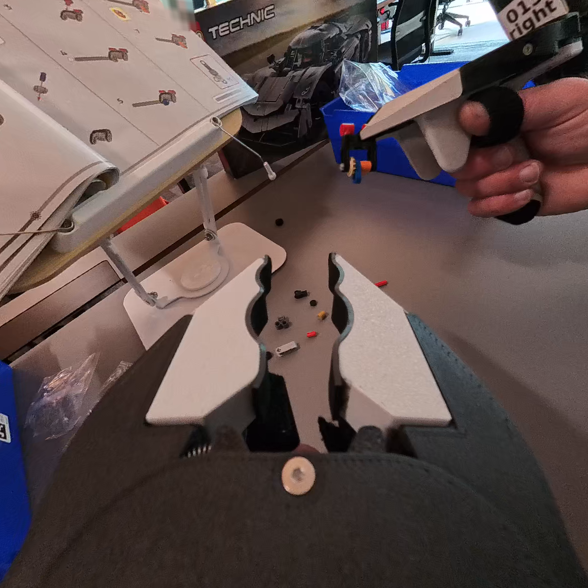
How much farther the point at (107, 57) is than the point at (367, 352) from the camera: 0.202m.
Looking at the point at (424, 400) and the point at (538, 406), the camera sits closer to the point at (424, 400).
The point at (52, 338) is more remote from the camera than the point at (577, 458) by 0.228m.
The camera sees the point at (516, 324) at a depth of 0.257m.
Between the point at (577, 458) and the point at (52, 338), the distance is 0.603m.
As the crow flies, the point at (424, 400) to the point at (538, 406) is 0.229m.
